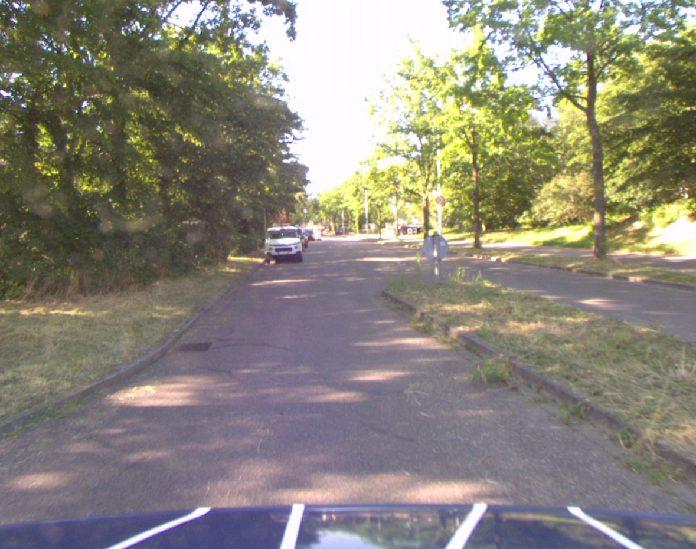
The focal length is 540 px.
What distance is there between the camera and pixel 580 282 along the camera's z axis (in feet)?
52.0

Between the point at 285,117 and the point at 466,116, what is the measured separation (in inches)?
380

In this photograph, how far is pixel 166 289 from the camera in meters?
13.8

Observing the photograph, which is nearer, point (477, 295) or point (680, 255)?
point (477, 295)

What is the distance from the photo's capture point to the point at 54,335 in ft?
26.3

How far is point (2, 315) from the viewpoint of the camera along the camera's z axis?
979 centimetres

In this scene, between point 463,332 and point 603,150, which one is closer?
point 463,332

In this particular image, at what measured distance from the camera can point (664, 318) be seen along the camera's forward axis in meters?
9.75

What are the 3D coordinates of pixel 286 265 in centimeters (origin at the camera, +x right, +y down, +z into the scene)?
(-298, -45, 2448)

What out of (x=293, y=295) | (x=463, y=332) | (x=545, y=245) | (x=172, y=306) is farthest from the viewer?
(x=545, y=245)

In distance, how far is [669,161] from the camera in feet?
70.7

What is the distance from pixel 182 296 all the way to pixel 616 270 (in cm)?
1306

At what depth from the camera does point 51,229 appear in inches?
396

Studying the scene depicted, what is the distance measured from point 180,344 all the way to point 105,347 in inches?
43.8

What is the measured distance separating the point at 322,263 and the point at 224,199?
6495 millimetres

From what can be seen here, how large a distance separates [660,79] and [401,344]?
54.8 feet

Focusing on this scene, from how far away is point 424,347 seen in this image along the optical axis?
24.7ft

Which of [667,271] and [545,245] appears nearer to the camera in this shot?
[667,271]

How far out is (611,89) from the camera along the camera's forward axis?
22.5m

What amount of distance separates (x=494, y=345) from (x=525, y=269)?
46.8 feet

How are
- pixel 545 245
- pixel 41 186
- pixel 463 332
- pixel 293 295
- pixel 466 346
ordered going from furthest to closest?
pixel 545 245 > pixel 293 295 > pixel 41 186 > pixel 463 332 > pixel 466 346

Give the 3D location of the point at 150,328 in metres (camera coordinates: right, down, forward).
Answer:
(-3.40, 0.90, 8.89)

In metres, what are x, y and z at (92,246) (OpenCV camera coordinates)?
(-5.40, -0.59, 10.77)
